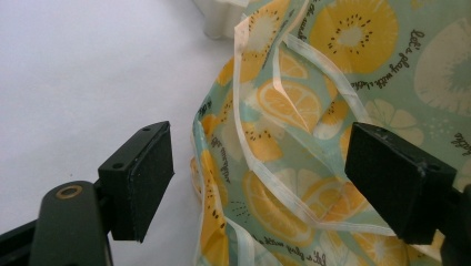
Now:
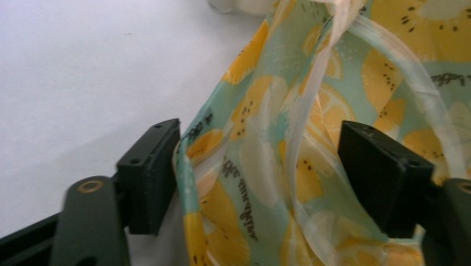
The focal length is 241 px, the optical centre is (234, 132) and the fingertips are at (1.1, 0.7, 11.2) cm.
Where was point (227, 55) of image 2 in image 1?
[215, 69]
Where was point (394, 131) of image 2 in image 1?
[338, 124]
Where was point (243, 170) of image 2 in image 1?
[224, 142]
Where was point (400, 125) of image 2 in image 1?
[343, 120]
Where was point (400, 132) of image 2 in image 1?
[343, 125]
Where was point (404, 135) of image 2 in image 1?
[345, 127]
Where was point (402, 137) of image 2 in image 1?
[345, 129]
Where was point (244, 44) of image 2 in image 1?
[228, 61]
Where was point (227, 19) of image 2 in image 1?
[216, 43]
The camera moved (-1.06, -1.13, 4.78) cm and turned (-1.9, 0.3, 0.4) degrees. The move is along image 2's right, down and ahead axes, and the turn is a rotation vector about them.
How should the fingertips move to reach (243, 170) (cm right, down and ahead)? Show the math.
Same point in image 1: (224, 142)
Lens distortion: small
Without the rotation = (224, 142) rotated by (1.9, -0.3, -0.4) degrees = (223, 134)
Disparity in y = 134 − 170 = -36 px
Pixels from centre = 134 − 132 = 2 px
Depth = (focal length × move down − pixels from centre × move ahead) / disparity = (241 × (-1.13) − 2 × 4.78) / (-36) = (-272.33 − 9.56) / (-36) = -281.89 / (-36) = 7.8 cm
Right of the camera = (x − centre x) × depth / focal length = (243 − 234) × 7.8 / 241 = 0.3 cm
Down from the camera = (y − centre y) × depth / focal length = (170 − 132) × 7.8 / 241 = 1.2 cm
From the fingertips = (right, down, depth) − fingertips = (0.3, 1.2, 7.8) − (1.1, 0.7, 11.2) = (-0.8, 0.5, -3.4) cm
Between the fingers? maybe
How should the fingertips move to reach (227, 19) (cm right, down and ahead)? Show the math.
Same point in image 1: (216, 43)
Lens distortion: small
Without the rotation = (216, 43) rotated by (1.9, -0.3, -0.4) degrees = (214, 34)
Disparity in y = 34 − 19 = 15 px
Pixels from centre = 34 − 132 = -98 px
Depth = (focal length × move down − pixels from centre × move ahead) / disparity = (241 × (-1.13) − (-98) × 4.78) / 15 = (-272.33 − (-468.44)) / 15 = 196.11 / 15 = 13.1 cm
Right of the camera = (x − centre x) × depth / focal length = (227 − 234) × 13.1 / 241 = -0.4 cm
Down from the camera = (y − centre y) × depth / focal length = (19 − 132) × 13.1 / 241 = -6.1 cm
From the fingertips = (right, down, depth) − fingertips = (-0.4, -6.1, 13.1) − (1.1, 0.7, 11.2) = (-1.5, -6.8, 1.9) cm
Between the fingers? no
